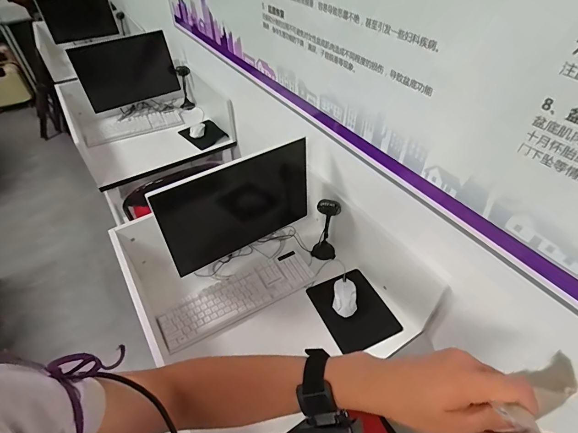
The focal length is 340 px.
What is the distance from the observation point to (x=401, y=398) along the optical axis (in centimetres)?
30.1

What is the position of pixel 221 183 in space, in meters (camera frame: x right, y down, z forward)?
(-0.232, -0.115, 1.178)

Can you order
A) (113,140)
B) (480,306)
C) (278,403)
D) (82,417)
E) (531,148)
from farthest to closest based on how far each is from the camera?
(113,140) → (480,306) → (531,148) → (278,403) → (82,417)

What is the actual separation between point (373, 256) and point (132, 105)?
1.001m

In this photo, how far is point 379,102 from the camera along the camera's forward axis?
0.836 m

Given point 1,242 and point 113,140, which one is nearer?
point 113,140

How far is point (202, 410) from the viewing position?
0.369 m

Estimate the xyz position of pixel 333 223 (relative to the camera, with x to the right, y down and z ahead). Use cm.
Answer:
(13.2, 2.1, 101.0)

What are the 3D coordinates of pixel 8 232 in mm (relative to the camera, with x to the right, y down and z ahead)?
(-1128, 63, 1367)

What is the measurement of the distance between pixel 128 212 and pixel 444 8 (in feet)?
3.508

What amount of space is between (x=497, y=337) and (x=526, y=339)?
6.3 cm

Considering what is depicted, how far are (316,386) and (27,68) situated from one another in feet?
5.110

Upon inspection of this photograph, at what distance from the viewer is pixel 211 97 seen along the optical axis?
1.444 metres

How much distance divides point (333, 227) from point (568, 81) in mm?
666

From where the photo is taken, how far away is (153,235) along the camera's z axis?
2.801ft

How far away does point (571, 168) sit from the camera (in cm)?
45.1

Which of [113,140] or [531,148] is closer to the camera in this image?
[531,148]

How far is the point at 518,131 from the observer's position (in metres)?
0.485

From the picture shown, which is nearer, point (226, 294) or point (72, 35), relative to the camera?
point (226, 294)

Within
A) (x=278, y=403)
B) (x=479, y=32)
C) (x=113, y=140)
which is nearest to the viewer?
(x=278, y=403)

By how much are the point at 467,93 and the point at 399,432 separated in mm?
1007

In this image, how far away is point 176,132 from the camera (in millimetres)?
1316

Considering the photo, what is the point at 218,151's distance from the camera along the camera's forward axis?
51.78 inches
